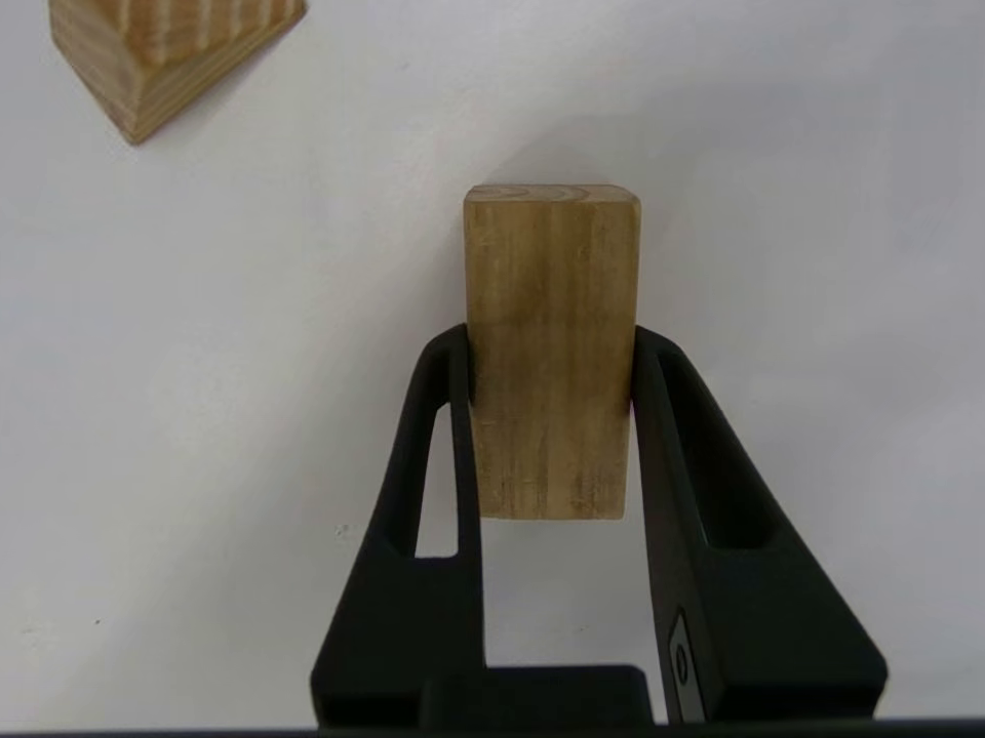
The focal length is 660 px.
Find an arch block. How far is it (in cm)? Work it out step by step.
Position in the image: (550, 350)
Edges: (469, 350), (632, 354)
Apparent size = sqrt((632 - 469)**2 + (354 - 350)**2) = 163 px
True size ~ 2.8 cm
Depth = focal length * true size / apparent size = 660 * 2.8 / 163 = 11.3 cm
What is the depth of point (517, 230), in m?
0.11
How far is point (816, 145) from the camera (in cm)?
12.8
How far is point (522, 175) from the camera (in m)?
0.13
